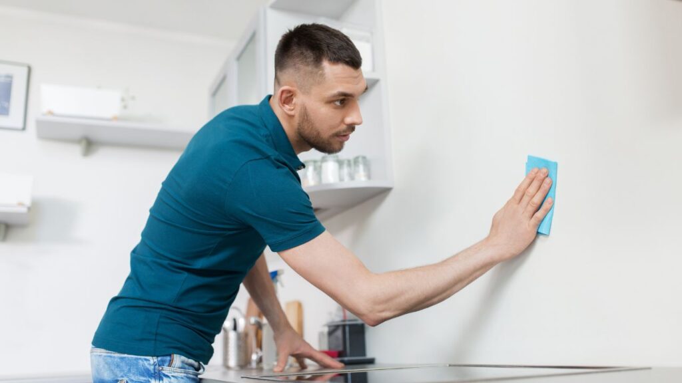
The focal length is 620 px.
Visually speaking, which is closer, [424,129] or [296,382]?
[296,382]

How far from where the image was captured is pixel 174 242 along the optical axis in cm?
121

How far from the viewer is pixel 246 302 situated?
285 cm

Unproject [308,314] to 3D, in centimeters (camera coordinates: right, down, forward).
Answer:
(-12, 45, 226)

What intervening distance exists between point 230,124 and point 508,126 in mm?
576

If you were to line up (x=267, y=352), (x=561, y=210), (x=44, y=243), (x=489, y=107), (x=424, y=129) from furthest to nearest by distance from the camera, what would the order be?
(x=44, y=243) → (x=267, y=352) → (x=424, y=129) → (x=489, y=107) → (x=561, y=210)

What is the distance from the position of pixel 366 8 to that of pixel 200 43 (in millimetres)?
1375

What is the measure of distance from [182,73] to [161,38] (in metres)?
0.20

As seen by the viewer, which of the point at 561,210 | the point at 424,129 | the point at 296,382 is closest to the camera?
the point at 296,382

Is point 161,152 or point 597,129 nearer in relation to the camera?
point 597,129

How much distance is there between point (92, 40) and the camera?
2.89 meters

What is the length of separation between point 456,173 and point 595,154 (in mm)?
421

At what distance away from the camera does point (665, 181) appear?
3.10ft

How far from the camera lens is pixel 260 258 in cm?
167

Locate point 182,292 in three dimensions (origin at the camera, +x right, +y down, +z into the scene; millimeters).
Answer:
(-309, 197, 1202)

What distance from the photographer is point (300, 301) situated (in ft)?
7.64

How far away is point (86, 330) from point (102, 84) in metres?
1.11

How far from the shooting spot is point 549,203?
3.76ft

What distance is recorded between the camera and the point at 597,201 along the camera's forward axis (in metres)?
1.07

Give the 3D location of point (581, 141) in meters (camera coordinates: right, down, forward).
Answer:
(0.43, -0.09, 1.11)

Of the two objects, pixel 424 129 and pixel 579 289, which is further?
pixel 424 129

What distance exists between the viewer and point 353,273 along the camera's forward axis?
1075 millimetres

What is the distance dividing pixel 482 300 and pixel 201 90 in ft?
6.87
